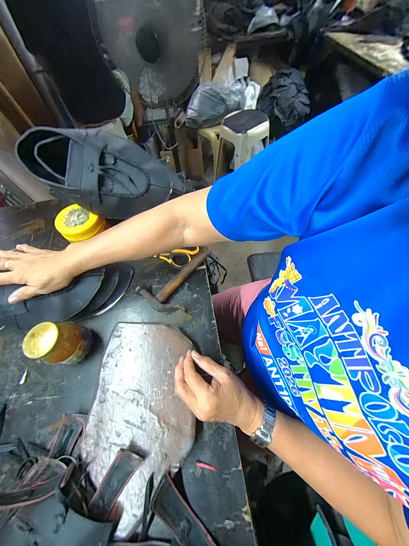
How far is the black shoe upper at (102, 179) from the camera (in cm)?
38.5
